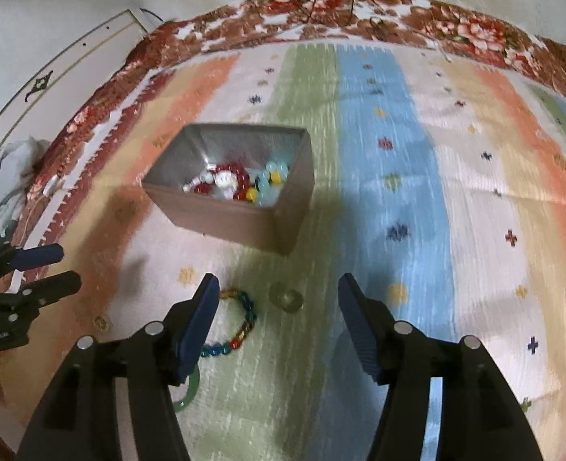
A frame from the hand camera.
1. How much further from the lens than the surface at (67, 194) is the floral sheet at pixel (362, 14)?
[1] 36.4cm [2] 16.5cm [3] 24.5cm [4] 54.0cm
[2] 16.5cm
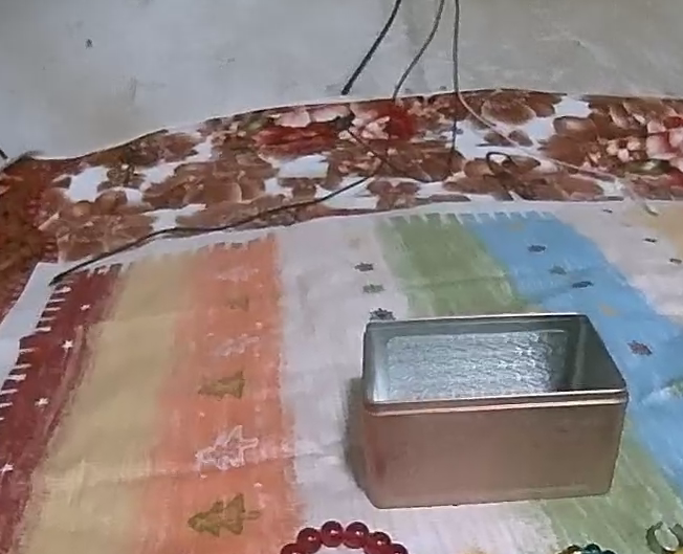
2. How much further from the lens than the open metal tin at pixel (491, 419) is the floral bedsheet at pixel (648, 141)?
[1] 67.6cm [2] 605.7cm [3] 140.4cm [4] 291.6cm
[1] 67.6cm
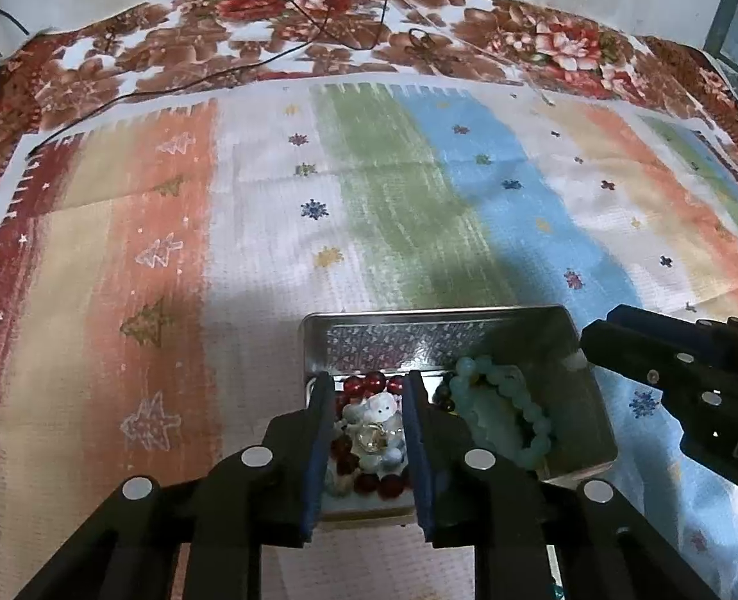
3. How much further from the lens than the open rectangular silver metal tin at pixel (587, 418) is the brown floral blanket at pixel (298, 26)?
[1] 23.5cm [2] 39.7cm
[2] 39.7cm
